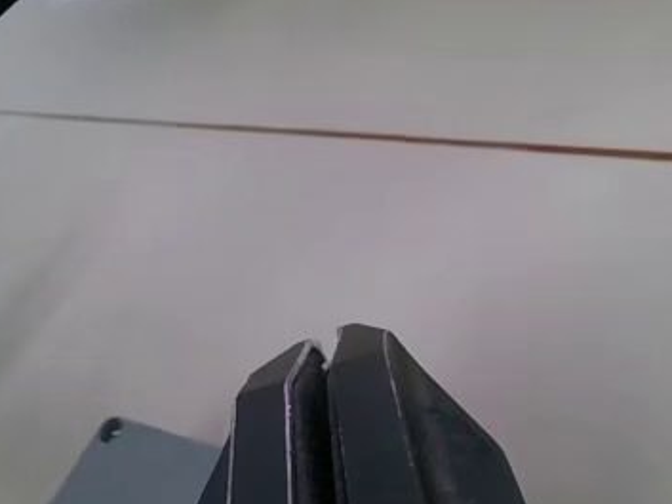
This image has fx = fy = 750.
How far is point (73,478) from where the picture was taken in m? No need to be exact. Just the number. 0.17
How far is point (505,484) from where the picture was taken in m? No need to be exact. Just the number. 0.07
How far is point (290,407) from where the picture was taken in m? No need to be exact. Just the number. 0.08
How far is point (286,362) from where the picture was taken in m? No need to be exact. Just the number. 0.09
